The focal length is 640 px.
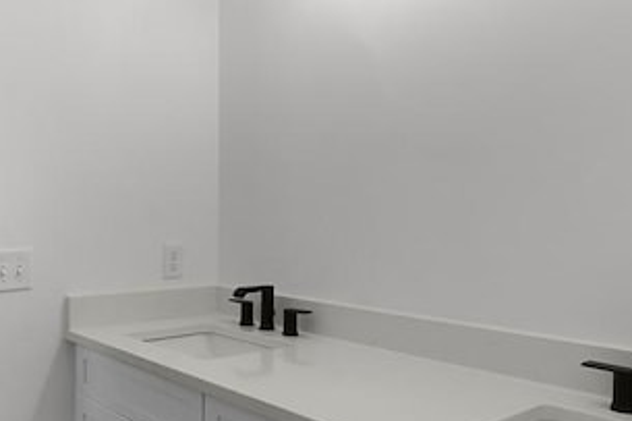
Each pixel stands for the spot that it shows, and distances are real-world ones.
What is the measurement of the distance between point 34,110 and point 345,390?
1192 mm

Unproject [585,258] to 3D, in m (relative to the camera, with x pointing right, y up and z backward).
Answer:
(0.55, -0.10, -1.35)

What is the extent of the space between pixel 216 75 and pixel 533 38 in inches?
45.6

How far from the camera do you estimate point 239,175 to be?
2.16 m

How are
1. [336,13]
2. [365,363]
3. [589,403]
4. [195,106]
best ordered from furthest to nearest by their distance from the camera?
[195,106]
[336,13]
[365,363]
[589,403]

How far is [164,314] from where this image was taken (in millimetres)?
2046

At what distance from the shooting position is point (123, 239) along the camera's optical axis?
2.00 metres

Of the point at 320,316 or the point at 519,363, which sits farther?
the point at 320,316

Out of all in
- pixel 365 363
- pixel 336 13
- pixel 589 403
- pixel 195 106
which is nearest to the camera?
pixel 589 403

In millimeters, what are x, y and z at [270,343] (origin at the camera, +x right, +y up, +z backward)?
(-130, -371, -1786)

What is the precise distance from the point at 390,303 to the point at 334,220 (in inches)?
11.7

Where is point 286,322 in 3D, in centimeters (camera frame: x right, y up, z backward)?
(-9, -33, -186)

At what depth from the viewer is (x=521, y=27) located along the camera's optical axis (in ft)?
4.77

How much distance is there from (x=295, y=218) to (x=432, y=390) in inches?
31.3

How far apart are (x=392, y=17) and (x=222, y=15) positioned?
769 mm

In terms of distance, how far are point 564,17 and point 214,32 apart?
124cm

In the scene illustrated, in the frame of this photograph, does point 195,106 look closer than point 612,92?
No

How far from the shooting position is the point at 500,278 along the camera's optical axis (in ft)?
4.86

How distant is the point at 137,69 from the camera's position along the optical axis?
2039mm

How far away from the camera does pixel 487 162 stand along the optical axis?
1509 mm

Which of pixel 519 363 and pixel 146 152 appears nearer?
pixel 519 363

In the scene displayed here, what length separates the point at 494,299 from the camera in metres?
1.49

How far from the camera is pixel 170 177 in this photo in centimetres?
212
